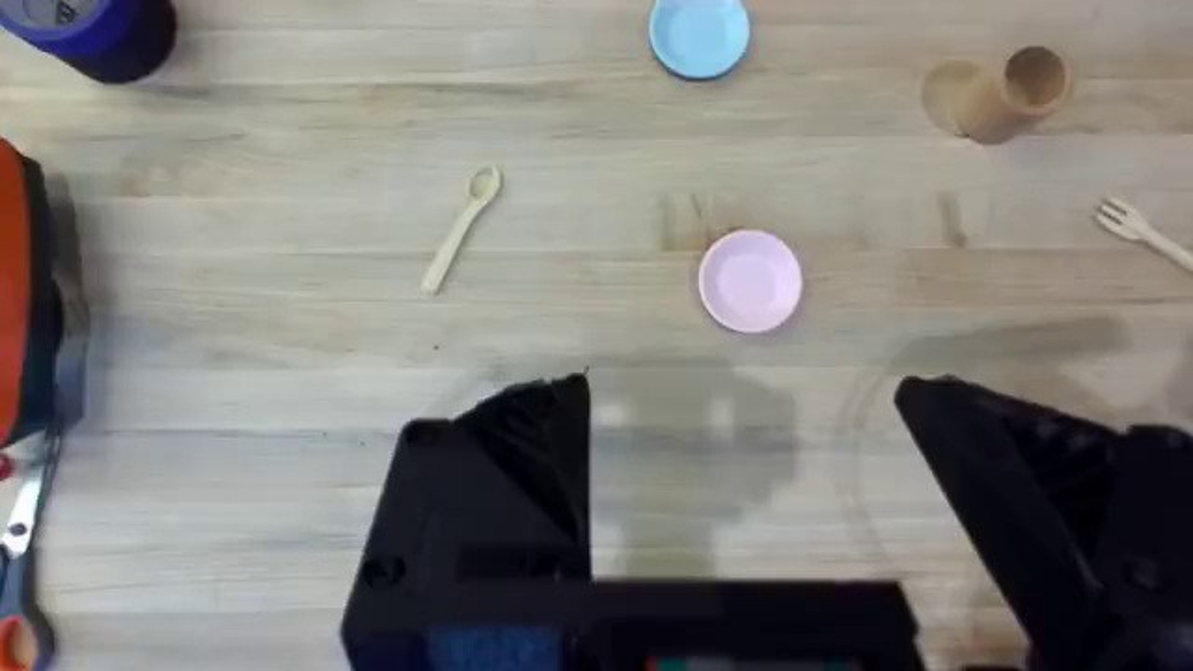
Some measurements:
the smooth round pink plate - width (cm): 7.8
